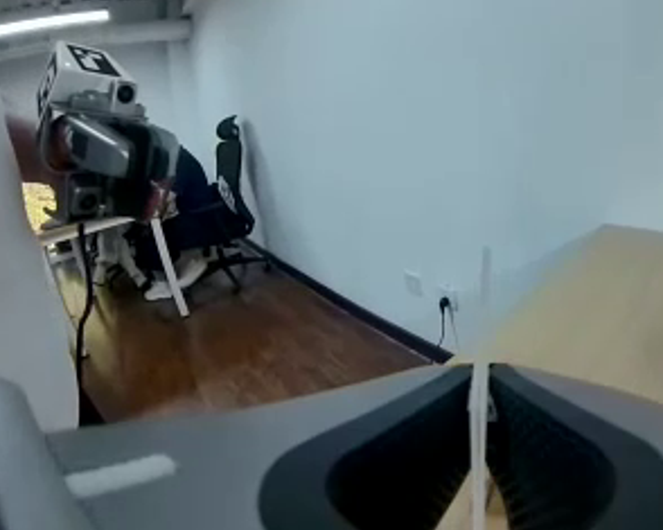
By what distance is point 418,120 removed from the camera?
1035mm

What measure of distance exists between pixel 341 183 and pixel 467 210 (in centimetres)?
76.1

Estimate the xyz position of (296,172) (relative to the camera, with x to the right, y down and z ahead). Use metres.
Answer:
(-0.218, -0.524, 2.029)

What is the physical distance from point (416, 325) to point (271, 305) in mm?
1265

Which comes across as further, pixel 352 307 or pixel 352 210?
pixel 352 307

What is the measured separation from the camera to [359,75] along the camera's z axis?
1.232 metres

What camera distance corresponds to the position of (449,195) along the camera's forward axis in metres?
1.032

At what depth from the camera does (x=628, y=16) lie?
0.370 metres

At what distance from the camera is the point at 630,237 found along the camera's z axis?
505mm

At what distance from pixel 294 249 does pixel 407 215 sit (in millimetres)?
1339

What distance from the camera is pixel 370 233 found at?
1.542m

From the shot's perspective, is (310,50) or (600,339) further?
(310,50)

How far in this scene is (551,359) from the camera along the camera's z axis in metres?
0.336

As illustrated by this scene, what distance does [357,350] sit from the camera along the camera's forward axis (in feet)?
5.902

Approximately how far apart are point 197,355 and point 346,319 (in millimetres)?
913

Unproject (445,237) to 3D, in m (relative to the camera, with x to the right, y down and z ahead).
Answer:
(0.379, -0.087, 1.126)

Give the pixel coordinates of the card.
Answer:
[479, 398]

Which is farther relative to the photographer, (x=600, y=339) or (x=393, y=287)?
(x=393, y=287)
